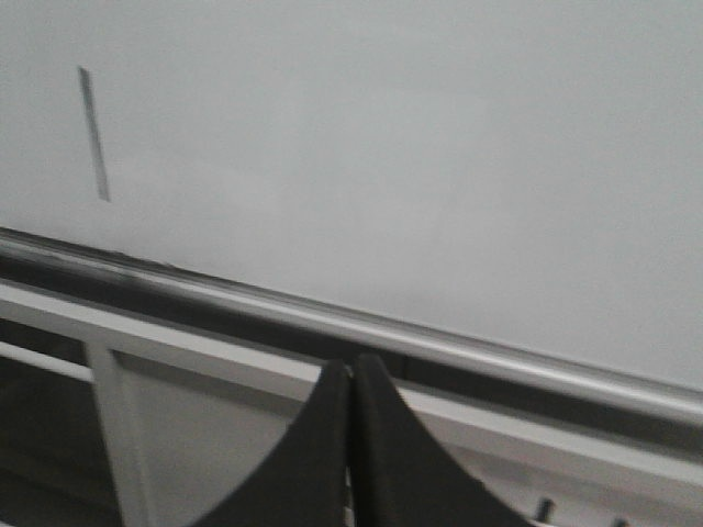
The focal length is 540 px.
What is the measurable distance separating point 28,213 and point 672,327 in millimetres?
354

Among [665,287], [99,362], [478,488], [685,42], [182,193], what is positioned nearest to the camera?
[478,488]

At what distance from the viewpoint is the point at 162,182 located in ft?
0.936

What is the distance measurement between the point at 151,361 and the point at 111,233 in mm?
94

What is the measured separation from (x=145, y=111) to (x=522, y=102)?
0.179 metres

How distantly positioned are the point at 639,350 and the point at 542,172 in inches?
3.69

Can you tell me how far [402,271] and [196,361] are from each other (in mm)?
152

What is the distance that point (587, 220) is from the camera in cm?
22.4

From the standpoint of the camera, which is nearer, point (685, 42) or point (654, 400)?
point (685, 42)

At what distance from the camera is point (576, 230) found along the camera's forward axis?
0.746 feet

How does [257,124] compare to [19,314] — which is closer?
[257,124]

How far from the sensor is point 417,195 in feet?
0.797

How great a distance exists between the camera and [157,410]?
38.3 centimetres

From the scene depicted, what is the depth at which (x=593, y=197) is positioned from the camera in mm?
220

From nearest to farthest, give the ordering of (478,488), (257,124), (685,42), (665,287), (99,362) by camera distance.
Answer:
(478,488), (685,42), (665,287), (257,124), (99,362)

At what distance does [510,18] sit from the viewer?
0.202 meters

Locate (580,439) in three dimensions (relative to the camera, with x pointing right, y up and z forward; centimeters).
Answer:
(11.4, -9.6, 27.6)

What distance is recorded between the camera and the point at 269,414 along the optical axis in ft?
1.143

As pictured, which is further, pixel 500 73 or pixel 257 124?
pixel 257 124

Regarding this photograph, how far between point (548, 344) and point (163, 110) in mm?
218

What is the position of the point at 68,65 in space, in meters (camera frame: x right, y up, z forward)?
(-0.144, 0.094, 0.273)

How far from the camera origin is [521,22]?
0.201m

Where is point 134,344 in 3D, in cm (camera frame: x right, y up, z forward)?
(-14.1, -5.9, 34.4)
